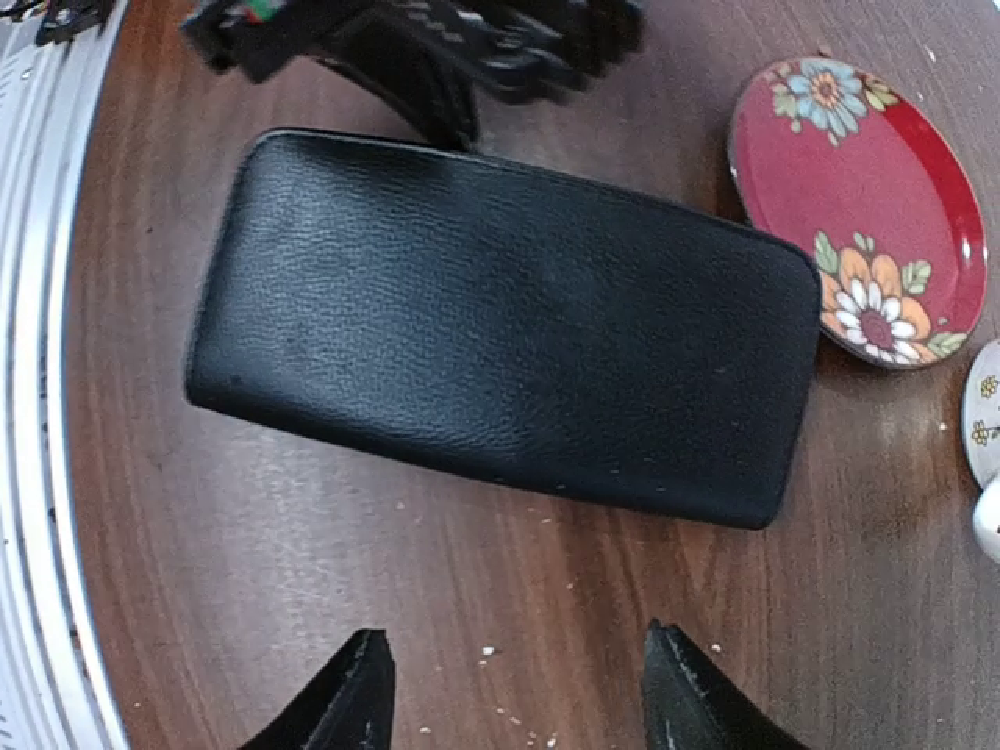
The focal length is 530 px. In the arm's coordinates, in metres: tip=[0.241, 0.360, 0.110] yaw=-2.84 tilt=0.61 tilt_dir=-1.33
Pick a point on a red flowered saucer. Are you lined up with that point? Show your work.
Red flowered saucer: pixel (846, 172)
Where the gripper would land if lowered straight down: (505, 573)
Error right in the picture ≈ 0.165 m
Error up in the picture ≈ 0.166 m
Picture right, in the arm's axes = (cos(yaw), sin(yaw)) = (cos(-2.84), sin(-2.84)) = (-0.955, -0.297)
Picture up, in the arm's axes = (-sin(yaw), cos(yaw)) = (0.297, -0.955)
Move = error right × picture right + error up × picture up = 0.165 × (-0.955, -0.297) + 0.166 × (0.297, -0.955) = (-0.108, -0.208) m
New position = tip + move = (0.241, 0.360) + (-0.108, -0.208) = (0.133, 0.152) m
Distance to move = √((-0.108)² + (-0.208)²) = 0.234 m
Lined up (within 0.02 m)? 0.234 ≥ 0.02, so no
